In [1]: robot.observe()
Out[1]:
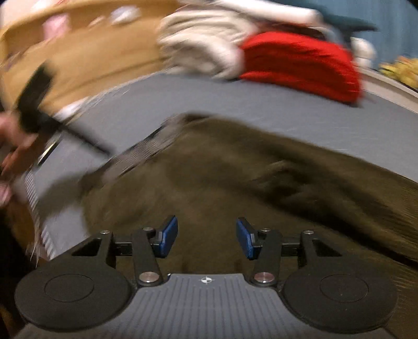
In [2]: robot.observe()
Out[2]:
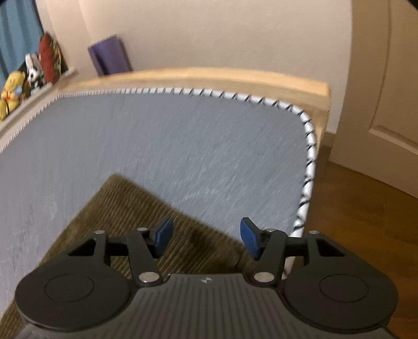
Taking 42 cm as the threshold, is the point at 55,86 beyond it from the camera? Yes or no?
Yes.
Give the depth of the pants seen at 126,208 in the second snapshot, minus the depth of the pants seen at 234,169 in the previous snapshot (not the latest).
-6.9 cm.
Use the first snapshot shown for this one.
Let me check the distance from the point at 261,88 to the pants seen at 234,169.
About 63.2 cm.
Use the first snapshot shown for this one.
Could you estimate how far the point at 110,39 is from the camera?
About 80.6 cm.
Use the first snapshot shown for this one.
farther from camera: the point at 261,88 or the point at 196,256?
The point at 261,88.
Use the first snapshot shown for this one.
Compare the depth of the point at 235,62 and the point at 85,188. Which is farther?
The point at 235,62.
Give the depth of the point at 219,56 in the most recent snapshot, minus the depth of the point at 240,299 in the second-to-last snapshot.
71.9 cm.
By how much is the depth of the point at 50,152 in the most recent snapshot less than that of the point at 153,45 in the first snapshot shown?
54.7 cm.
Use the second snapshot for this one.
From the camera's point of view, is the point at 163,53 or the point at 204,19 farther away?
The point at 163,53.
